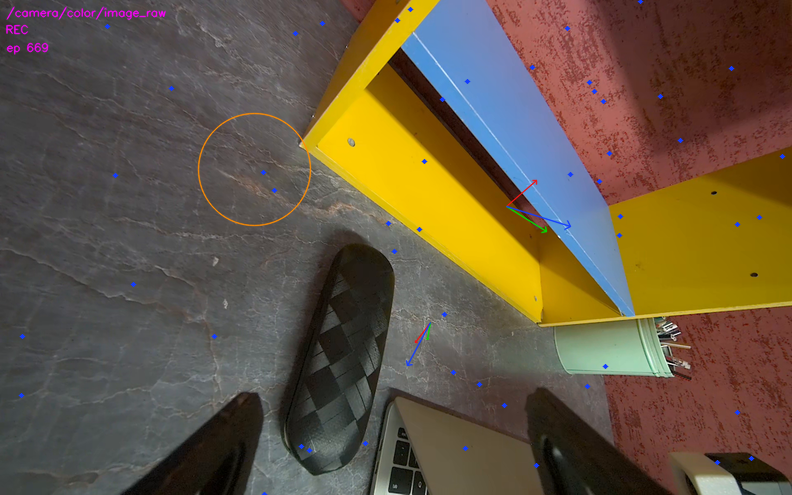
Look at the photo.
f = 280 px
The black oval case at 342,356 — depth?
20.2 centimeters from the camera.
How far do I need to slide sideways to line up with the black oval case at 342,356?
From here, 3.7 centimeters to the left.
